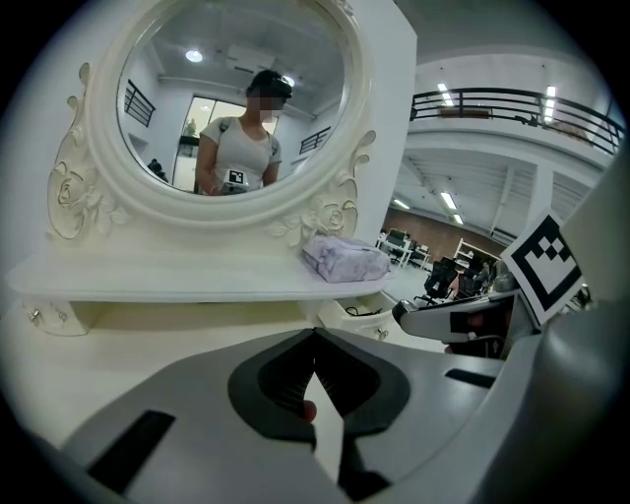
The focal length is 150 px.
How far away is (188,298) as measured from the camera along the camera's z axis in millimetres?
133

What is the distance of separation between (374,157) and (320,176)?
0.731 feet

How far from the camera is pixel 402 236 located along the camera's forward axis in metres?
4.332

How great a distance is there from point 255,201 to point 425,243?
18.014 ft

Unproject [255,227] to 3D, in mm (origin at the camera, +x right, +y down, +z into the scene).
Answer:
(-103, -46, 252)

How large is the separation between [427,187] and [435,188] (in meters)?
0.267

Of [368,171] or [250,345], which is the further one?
[368,171]

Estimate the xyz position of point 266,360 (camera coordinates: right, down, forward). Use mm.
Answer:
(-23, 53, 63)

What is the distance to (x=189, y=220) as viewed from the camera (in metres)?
0.183

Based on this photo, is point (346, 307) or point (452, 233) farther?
point (452, 233)

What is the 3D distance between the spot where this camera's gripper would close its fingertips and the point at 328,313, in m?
0.142

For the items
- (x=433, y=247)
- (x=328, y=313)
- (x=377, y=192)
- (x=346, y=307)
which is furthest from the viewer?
(x=433, y=247)

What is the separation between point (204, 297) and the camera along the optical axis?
0.468 feet

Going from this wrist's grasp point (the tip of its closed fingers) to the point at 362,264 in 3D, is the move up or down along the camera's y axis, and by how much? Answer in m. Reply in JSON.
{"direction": "up", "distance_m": 0.034}

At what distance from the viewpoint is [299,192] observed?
0.253 metres

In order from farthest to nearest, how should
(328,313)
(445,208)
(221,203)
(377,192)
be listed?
(445,208) → (377,192) → (328,313) → (221,203)

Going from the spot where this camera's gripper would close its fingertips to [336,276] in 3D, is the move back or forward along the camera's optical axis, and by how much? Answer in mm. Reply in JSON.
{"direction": "forward", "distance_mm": 132}

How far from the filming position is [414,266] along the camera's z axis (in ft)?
15.092

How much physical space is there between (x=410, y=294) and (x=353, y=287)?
346.1 centimetres

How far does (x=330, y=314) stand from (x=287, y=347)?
0.173 m

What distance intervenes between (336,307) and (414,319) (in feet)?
0.395

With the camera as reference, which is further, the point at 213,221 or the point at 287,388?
the point at 213,221

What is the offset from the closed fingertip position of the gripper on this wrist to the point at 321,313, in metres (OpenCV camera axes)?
(0.006, 0.056, 0.152)

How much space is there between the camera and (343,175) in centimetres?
28.6

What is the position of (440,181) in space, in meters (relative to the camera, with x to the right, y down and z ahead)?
(2.982, -1.701, 2.678)

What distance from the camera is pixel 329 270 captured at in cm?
23.7

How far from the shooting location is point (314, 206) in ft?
0.956
